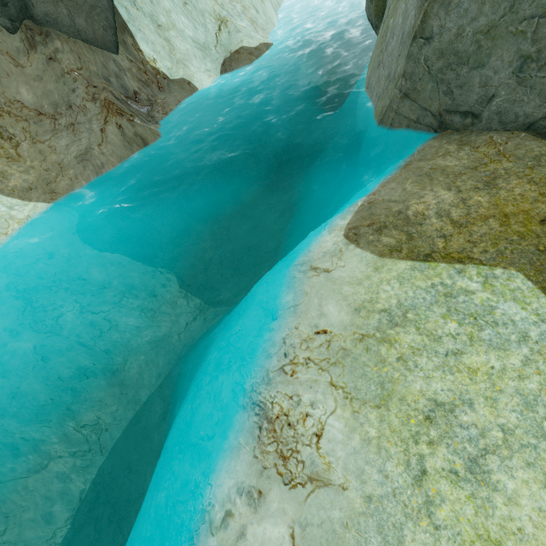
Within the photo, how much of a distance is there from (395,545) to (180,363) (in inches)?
348

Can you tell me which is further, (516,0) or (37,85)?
(37,85)

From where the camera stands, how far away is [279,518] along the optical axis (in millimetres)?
3875

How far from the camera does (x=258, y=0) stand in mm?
20312

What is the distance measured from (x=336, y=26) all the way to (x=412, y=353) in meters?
35.9

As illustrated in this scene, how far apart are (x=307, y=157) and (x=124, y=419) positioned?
15730 millimetres

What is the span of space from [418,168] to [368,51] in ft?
99.7

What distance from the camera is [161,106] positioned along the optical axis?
15.5 meters

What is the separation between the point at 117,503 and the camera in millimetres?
10555

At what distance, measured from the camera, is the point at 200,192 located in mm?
15211

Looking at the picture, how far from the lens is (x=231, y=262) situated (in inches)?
590

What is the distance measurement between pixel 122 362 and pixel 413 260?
11495mm

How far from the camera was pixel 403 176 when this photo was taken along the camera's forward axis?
292 inches

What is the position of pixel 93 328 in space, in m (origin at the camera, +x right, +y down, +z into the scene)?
(-7.25, 2.25, 11.02)

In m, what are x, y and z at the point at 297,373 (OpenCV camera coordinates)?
(0.45, 1.87, 5.09)

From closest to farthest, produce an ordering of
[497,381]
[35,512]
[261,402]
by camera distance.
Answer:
1. [497,381]
2. [261,402]
3. [35,512]

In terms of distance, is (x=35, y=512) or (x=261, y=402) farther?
(x=35, y=512)

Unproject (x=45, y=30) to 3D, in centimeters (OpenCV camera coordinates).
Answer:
(-1063, -1135, 1277)

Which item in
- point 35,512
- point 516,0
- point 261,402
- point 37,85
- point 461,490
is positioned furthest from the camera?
point 37,85

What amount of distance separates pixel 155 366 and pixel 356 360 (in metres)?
9.33

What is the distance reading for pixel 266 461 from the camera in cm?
438

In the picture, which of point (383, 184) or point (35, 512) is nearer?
point (383, 184)

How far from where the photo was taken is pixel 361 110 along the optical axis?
12055 millimetres
